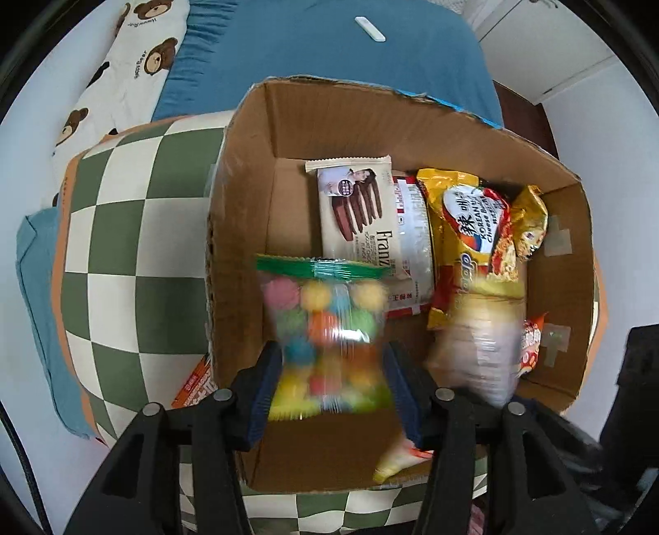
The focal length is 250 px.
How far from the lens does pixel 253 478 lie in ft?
0.378

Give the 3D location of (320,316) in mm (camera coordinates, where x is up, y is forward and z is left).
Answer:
(-26, 181, 8)

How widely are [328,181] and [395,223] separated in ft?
0.202

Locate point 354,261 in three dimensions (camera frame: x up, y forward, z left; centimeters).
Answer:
(1.4, 18.9, -1.8)

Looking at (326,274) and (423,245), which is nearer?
(326,274)

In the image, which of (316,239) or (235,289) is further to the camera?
(316,239)

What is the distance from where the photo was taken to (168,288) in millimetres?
190

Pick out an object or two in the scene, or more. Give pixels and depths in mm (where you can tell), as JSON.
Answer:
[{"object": "open cardboard box", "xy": [243, 173], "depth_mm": 140}, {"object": "blue bed", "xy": [329, 57]}, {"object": "green-and-cream checked cloth", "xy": [123, 230], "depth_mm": 180}, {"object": "orange packet", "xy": [195, 384], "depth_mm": 196}, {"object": "yellow noodle pack", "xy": [477, 230], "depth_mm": 201}, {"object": "Franz biscuit pack", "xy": [358, 214], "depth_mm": 189}]

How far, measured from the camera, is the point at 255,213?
0.169 metres

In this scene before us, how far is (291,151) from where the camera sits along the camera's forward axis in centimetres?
18.6

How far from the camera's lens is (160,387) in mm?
188

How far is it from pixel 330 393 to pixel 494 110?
988mm

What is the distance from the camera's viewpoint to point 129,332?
18.1 cm

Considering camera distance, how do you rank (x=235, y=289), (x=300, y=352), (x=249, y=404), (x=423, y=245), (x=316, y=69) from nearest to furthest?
(x=249, y=404) < (x=235, y=289) < (x=300, y=352) < (x=423, y=245) < (x=316, y=69)

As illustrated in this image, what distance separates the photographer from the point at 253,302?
173 millimetres

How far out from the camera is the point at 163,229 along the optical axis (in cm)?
18.8

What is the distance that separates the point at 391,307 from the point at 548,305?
20.5 cm

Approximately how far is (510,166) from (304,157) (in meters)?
0.195
